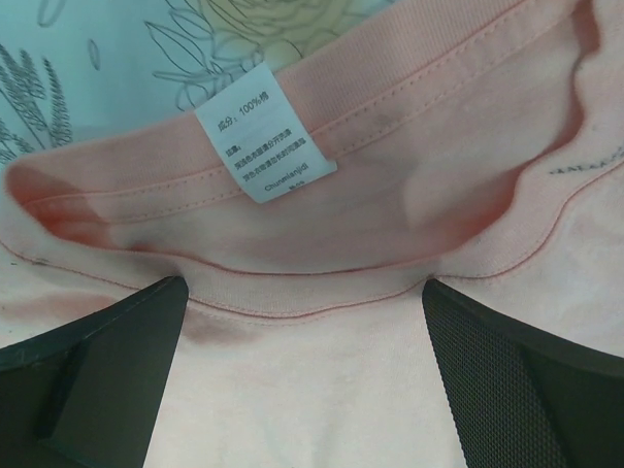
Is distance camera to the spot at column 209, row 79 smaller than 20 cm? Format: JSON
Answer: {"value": true}
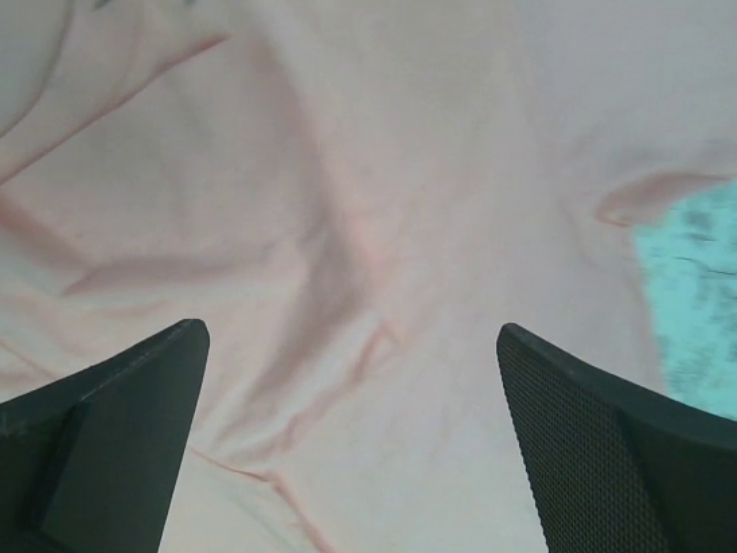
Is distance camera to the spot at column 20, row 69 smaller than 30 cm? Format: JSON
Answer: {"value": true}
